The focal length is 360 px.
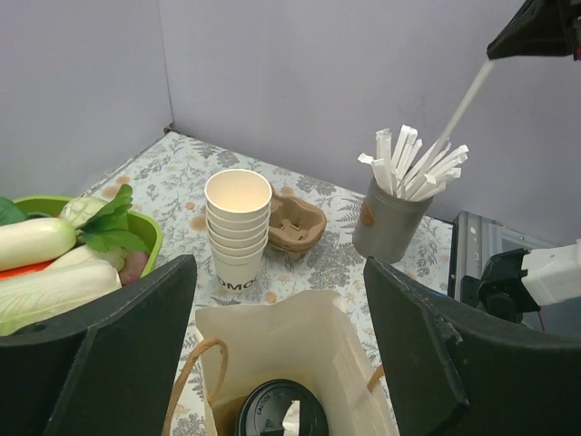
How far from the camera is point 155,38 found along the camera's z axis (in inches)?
30.56

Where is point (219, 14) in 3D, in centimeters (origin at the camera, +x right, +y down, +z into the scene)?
(-13.0, -41.7, 71.3)

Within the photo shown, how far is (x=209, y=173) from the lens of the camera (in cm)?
80.1

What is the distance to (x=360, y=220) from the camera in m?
0.651

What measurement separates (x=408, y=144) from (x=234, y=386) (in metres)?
0.477

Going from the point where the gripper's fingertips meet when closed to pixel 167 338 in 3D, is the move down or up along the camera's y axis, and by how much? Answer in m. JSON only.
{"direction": "down", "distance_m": 0.020}

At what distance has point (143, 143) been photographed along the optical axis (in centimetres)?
85.8

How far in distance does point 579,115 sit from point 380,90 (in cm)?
33.3

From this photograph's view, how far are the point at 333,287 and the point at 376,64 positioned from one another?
41.6cm

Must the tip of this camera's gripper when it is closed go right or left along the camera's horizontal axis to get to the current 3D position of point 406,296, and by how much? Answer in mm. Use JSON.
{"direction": "right", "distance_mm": 36}

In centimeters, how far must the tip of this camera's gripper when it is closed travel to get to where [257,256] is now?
37.5

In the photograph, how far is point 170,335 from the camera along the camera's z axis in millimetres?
118

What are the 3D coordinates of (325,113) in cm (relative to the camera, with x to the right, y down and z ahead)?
(9.0, -22.9, 75.9)

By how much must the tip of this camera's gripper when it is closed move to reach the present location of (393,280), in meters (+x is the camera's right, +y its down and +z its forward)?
(0.037, 0.001, -0.035)

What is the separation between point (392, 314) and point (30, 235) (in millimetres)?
498

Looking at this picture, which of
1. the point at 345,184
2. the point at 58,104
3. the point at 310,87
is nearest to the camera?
the point at 58,104

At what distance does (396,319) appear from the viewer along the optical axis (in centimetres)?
11.0

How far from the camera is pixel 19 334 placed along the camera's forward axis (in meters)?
0.070

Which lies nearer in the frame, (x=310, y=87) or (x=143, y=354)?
(x=143, y=354)

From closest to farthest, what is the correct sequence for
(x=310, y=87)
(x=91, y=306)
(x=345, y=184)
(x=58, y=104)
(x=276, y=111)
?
(x=91, y=306) → (x=58, y=104) → (x=310, y=87) → (x=276, y=111) → (x=345, y=184)

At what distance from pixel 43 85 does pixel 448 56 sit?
2.222 ft

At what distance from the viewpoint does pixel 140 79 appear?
0.774 meters

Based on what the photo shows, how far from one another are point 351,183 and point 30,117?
0.639 meters

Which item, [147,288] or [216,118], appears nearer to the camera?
[147,288]

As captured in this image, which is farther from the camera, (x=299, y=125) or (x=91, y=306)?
(x=299, y=125)

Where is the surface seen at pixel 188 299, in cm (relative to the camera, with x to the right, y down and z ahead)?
(-3.7, 3.1, 14.0)

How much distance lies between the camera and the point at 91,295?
16.25 inches
